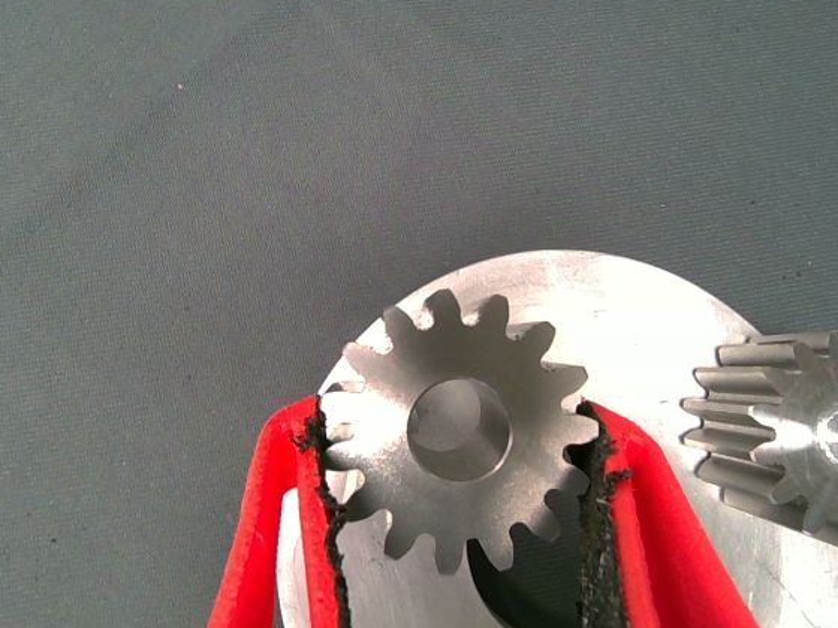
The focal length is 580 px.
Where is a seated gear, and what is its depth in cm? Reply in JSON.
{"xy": [795, 431], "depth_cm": 10.9}
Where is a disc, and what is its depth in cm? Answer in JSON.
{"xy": [606, 313], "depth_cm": 13.8}
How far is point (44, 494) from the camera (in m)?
0.135
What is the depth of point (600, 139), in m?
0.156
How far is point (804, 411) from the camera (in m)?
0.110
